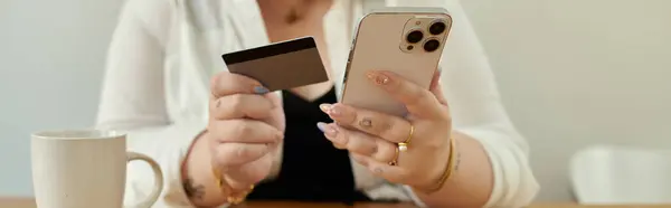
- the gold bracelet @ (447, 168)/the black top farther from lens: The black top.
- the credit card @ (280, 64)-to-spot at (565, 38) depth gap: 0.6 m.
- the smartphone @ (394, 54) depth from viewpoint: 1.0 m.
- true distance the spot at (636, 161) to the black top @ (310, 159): 0.5 m.
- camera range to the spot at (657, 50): 1.6 m.
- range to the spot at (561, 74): 1.6 m.
